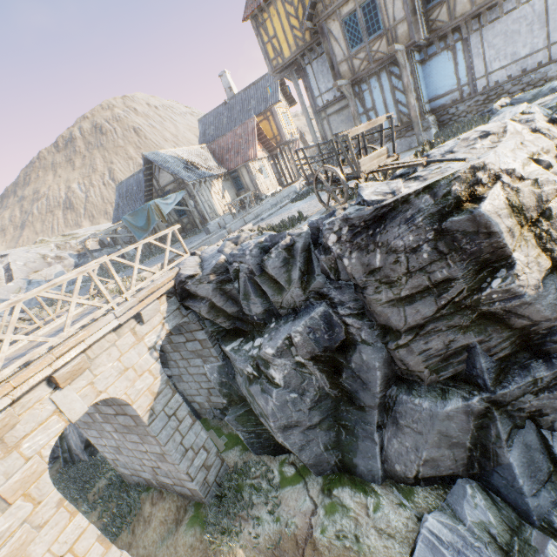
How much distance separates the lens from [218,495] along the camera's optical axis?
8.34 meters

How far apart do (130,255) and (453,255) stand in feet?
87.1

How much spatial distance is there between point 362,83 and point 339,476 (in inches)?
648

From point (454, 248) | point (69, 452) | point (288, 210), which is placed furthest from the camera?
point (69, 452)

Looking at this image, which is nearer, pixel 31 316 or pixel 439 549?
pixel 439 549

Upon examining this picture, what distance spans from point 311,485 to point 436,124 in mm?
16263

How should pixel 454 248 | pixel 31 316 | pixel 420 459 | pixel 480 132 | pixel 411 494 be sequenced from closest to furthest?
1. pixel 454 248
2. pixel 480 132
3. pixel 420 459
4. pixel 411 494
5. pixel 31 316

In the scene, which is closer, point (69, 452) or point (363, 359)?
point (363, 359)

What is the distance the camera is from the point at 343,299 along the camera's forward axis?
6375 mm

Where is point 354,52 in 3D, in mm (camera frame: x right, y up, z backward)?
(3587, 10637, -13117)

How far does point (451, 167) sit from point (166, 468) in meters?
10.3

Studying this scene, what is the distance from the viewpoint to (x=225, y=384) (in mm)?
10023

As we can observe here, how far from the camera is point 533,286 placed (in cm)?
520

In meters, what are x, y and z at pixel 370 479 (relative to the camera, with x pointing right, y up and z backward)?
(2.43, -5.32, -7.36)

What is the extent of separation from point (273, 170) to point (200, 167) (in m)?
8.99

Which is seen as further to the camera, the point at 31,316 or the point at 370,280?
the point at 31,316

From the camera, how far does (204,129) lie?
29.5 metres

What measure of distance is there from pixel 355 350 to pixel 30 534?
22.7 feet

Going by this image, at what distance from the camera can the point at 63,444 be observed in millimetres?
13492

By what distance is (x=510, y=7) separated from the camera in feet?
36.1

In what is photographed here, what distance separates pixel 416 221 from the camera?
16.8ft

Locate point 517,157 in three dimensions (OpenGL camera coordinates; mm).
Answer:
(4386, 2229, -5113)

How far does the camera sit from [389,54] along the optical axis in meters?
12.4
